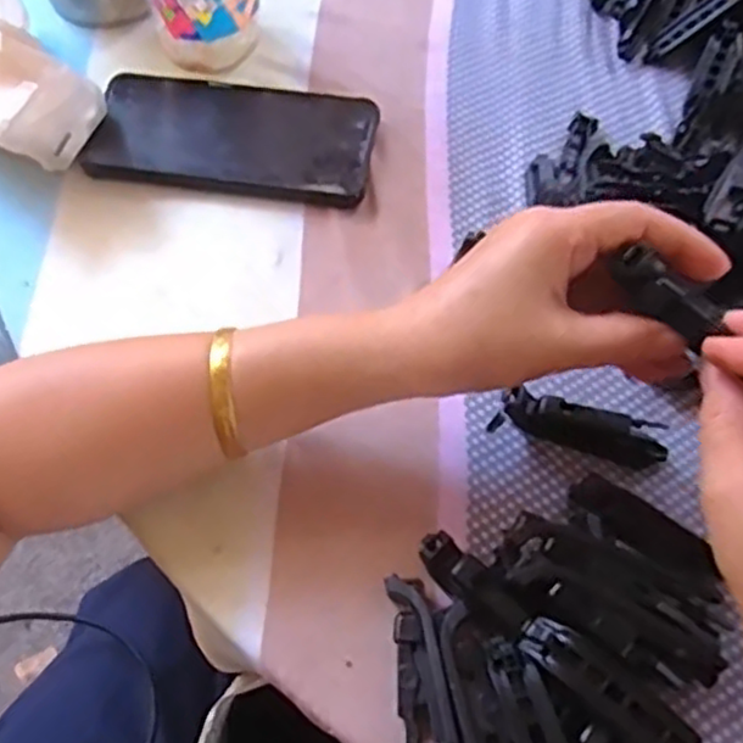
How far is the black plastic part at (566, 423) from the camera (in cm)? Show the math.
Edge pixels: (500, 408), (668, 452)
Physical size parallel to the image plane: about 7.9 cm
Size in pixels = sqrt((668 - 500)^2 + (452 - 408)^2) = 174 px
Focal length: about 780 px
Distance from the camera = focal length * physical size / size in pixels = 780 * 7.9 / 174 = 35.4 cm
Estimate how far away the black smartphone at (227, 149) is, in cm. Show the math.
Edge pixels: (98, 125), (371, 159)
Physical size parallel to the image plane: about 16.0 cm
Size in pixels = sqrt((371 - 98)^2 + (159 - 125)^2) = 275 px
Distance from the camera = focal length * physical size / size in pixels = 780 * 16.0 / 275 = 45.4 cm
